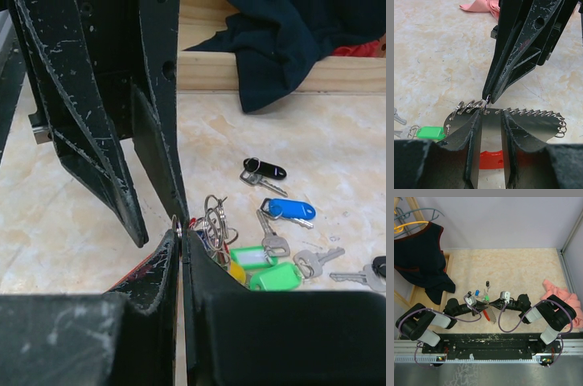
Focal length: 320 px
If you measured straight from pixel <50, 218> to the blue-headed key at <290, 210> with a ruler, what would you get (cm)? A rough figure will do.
22 centimeters

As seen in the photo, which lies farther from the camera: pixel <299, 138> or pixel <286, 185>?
pixel <299, 138>

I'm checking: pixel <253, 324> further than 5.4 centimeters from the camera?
no

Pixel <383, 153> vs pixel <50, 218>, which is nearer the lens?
pixel <50, 218>

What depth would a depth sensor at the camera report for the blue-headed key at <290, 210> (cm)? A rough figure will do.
31 centimeters

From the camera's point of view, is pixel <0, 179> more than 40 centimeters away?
no

